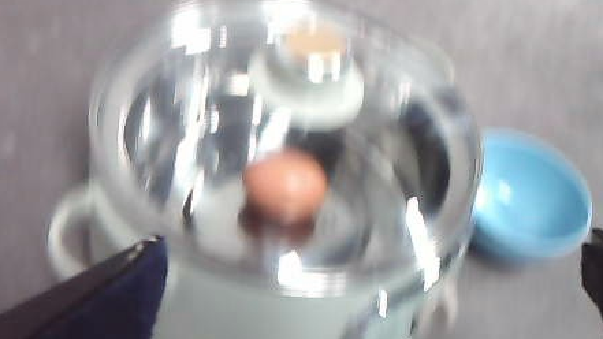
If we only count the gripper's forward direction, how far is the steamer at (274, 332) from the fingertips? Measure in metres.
0.156
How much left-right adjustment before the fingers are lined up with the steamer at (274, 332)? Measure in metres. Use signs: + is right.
-0.055
